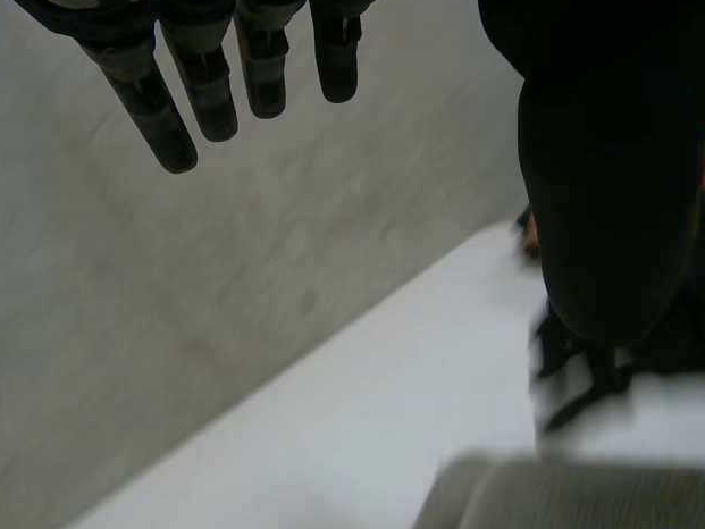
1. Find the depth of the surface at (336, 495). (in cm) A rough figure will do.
38 cm
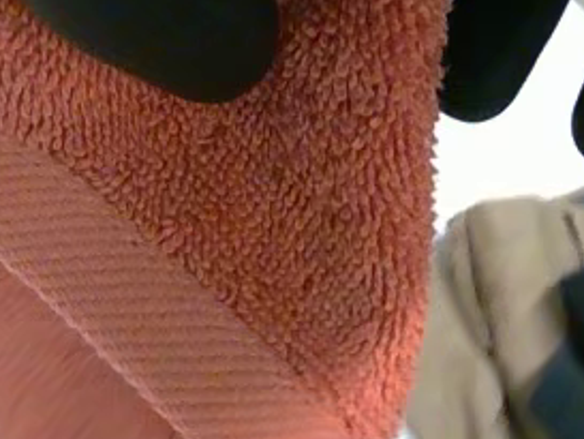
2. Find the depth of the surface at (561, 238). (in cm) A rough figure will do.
34 cm
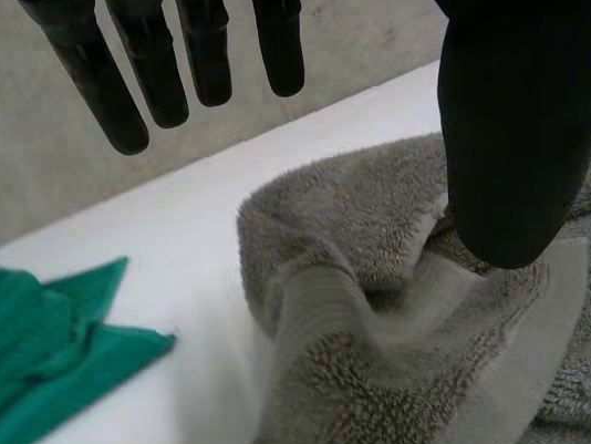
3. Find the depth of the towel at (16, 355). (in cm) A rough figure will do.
29 cm
